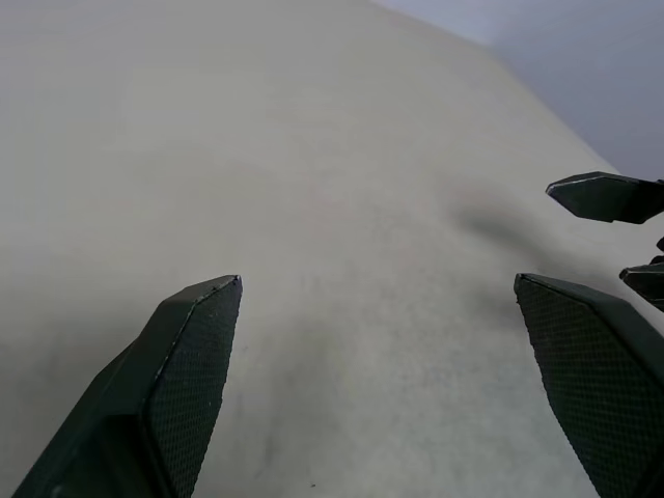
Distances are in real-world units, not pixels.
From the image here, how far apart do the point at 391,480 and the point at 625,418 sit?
105 millimetres

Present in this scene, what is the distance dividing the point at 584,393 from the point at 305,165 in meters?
0.210

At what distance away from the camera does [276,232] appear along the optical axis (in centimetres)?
20.9

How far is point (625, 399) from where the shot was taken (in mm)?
64

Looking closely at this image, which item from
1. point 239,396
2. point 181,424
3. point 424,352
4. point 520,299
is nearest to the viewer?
point 181,424

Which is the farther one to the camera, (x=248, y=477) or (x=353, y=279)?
(x=353, y=279)

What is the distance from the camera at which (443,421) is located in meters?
0.178

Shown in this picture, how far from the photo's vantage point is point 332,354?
17.4cm

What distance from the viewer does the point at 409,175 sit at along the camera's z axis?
31.1 cm

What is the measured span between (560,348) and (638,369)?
21 mm

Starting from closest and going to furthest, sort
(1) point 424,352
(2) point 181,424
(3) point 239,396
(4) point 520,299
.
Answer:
(2) point 181,424, (4) point 520,299, (3) point 239,396, (1) point 424,352

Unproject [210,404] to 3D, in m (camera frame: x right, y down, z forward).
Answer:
(-0.024, 0.030, 0.079)

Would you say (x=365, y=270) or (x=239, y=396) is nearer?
(x=239, y=396)

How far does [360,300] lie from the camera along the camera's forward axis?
0.203 m

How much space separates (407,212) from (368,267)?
7.1 centimetres

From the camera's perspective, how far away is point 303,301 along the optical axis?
0.612 ft

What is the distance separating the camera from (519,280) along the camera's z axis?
0.337 ft

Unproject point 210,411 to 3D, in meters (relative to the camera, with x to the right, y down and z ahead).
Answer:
(-0.024, 0.031, 0.078)

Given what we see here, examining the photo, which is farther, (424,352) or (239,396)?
(424,352)

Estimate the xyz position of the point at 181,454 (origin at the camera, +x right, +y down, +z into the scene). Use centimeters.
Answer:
(-2.5, 3.3, 6.6)

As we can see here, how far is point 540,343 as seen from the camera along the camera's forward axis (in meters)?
0.092

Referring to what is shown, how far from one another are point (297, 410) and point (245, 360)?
0.026 metres
